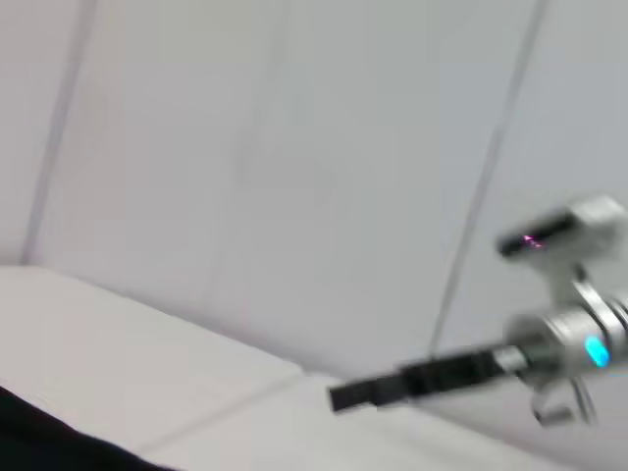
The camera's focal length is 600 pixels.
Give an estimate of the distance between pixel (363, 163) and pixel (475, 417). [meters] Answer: That's roughly 0.405 meters.
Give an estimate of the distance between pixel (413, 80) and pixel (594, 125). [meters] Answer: That's roughly 0.254 meters.
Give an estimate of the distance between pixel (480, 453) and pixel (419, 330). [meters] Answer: That's roughly 0.195 meters.
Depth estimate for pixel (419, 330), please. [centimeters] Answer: 88.8 centimeters, roughly.
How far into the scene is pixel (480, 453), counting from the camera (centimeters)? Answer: 75.7 centimeters.
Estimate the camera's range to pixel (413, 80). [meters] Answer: The camera is 0.889 meters from pixel (413, 80).
